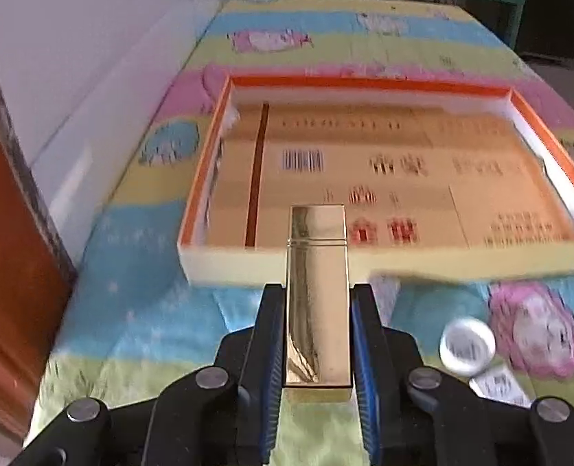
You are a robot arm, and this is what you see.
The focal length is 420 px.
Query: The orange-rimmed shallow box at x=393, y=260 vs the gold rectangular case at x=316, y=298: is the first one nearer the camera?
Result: No.
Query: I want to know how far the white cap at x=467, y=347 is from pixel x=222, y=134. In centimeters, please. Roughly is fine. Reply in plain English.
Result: About 26 cm, straight-line.
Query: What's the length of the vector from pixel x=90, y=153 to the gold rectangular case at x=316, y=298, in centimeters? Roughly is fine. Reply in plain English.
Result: Looks like 25 cm.
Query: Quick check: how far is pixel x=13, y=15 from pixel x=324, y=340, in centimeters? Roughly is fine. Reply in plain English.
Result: Close to 23 cm.
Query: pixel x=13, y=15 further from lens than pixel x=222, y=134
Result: No.
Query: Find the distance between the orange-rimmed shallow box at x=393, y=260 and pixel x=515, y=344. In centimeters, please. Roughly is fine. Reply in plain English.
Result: About 9 cm, straight-line.
